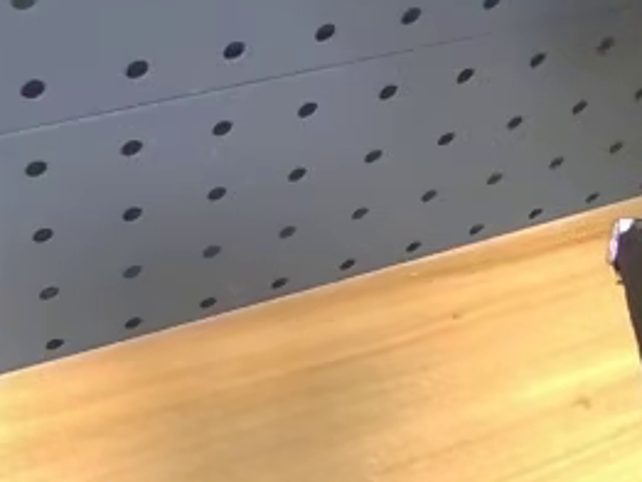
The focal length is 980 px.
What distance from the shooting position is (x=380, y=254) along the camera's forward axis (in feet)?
1.030

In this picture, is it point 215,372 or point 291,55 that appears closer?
point 291,55

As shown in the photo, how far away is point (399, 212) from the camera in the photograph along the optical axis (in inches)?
11.90

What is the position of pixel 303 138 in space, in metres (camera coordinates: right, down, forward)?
(-0.005, -0.028, 0.261)

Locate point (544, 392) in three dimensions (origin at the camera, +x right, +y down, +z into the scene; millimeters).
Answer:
(65, 44, 298)

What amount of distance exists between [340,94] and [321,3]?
0.032m

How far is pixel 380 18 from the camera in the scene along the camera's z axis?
241 millimetres

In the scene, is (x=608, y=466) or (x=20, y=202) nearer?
(x=20, y=202)

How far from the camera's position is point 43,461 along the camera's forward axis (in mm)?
265

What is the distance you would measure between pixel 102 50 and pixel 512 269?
0.552ft

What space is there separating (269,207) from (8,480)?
0.104 meters

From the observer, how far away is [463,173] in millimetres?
302

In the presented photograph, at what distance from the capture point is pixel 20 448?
10.46 inches

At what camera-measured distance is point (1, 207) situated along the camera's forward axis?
235mm

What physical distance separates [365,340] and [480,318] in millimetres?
39

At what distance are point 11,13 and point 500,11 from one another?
0.421 ft

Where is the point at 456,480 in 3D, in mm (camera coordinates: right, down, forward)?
(36, 66, 276)

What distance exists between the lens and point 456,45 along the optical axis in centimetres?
25.9

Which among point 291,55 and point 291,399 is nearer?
point 291,55

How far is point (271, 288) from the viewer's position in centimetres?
30.3

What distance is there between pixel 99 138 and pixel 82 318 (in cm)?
6.8
